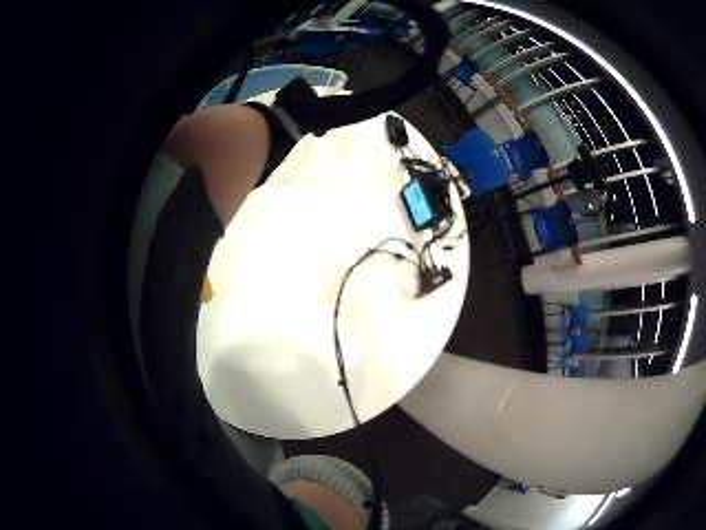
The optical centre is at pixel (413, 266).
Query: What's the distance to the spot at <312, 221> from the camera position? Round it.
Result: 36 cm
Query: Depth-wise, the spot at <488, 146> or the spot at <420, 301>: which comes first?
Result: the spot at <420, 301>
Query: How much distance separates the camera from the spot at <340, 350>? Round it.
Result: 34 cm
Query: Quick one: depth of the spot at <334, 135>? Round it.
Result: 42 cm
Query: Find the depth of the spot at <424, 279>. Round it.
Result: 46 cm
